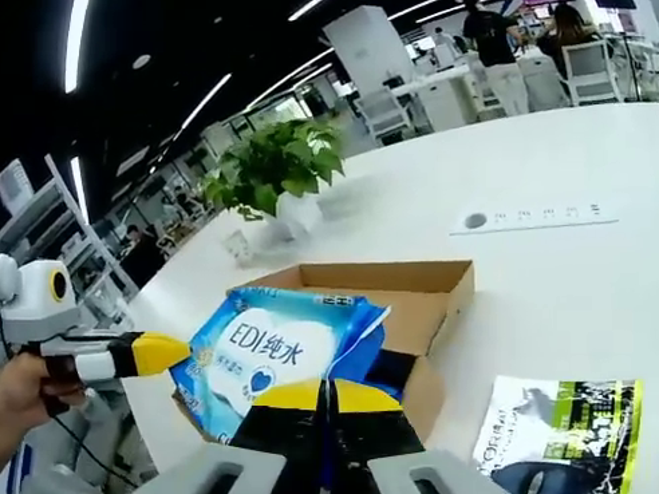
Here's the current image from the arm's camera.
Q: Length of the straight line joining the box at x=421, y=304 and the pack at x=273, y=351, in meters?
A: Around 0.22 m
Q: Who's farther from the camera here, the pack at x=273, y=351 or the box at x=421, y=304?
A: The box
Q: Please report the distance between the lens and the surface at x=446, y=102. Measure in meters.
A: Around 2.51 m
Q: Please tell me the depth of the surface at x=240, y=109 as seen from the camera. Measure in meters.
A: Around 5.42 m
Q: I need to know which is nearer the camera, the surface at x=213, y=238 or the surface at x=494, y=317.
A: The surface at x=494, y=317
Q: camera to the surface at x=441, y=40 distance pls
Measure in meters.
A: Around 4.21 m
